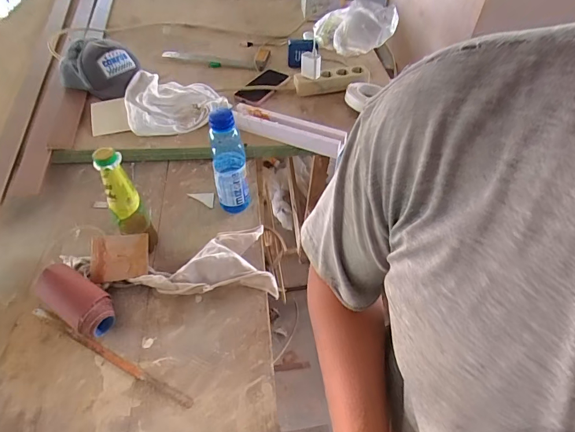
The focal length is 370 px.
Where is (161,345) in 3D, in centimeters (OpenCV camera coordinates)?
(-19.3, 19.8, 57.3)

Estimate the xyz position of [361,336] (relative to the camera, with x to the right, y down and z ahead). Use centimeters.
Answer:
(7.5, 12.1, 37.8)

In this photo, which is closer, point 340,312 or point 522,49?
point 522,49

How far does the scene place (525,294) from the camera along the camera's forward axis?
19.0cm

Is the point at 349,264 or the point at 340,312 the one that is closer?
the point at 349,264

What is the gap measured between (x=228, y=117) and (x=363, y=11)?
81.5cm

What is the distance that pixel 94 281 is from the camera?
2.017 feet

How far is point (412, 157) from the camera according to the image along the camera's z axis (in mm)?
229

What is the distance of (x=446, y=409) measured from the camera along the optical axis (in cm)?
23.6

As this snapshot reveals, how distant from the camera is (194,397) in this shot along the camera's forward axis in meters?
0.523

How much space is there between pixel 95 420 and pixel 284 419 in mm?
812

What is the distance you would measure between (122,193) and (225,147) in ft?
0.617

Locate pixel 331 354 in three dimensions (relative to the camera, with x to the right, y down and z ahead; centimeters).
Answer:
(4.4, 14.0, 37.7)

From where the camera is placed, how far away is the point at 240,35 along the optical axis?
123.6 cm

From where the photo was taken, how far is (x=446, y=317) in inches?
8.76

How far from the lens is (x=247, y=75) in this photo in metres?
1.035

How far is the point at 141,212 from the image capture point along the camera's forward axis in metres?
0.611

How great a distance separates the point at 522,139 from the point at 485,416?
16.0 cm

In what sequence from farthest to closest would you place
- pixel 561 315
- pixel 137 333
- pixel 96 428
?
pixel 137 333 > pixel 96 428 > pixel 561 315

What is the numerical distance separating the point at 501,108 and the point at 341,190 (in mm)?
133

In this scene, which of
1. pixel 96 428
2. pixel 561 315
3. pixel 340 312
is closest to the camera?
pixel 561 315

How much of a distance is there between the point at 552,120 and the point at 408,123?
0.072 meters

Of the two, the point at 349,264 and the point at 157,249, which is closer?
the point at 349,264
